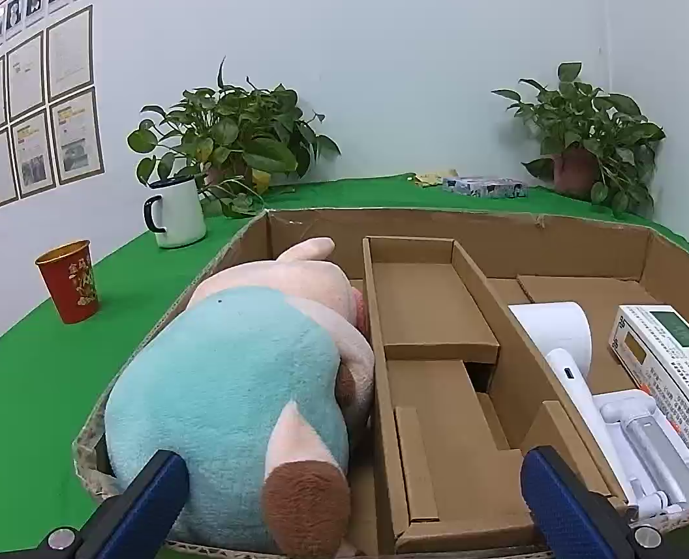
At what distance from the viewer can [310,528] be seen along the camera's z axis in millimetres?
84

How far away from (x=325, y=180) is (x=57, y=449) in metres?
1.051

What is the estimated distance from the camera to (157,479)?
8.4 cm

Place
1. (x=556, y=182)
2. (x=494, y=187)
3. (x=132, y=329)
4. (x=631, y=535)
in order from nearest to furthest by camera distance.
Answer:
(x=631, y=535) < (x=132, y=329) < (x=494, y=187) < (x=556, y=182)

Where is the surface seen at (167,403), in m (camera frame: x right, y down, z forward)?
(-0.054, 0.036, 0.108)

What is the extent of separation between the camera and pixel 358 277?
0.415 metres

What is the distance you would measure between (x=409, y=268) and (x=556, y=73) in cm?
107.7

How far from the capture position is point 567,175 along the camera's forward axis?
37.11 inches

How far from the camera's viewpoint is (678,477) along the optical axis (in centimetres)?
12.8

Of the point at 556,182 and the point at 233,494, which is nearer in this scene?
the point at 233,494

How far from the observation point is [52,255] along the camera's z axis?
1.303 feet

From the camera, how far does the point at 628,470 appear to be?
14.9 cm

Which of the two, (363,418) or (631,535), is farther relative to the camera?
(363,418)

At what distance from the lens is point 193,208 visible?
0.635m

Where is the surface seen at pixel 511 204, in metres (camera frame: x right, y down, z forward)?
(0.362, -0.172, 0.814)

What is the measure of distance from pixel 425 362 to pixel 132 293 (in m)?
0.414

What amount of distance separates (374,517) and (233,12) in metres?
1.293

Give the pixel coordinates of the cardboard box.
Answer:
(456,225)
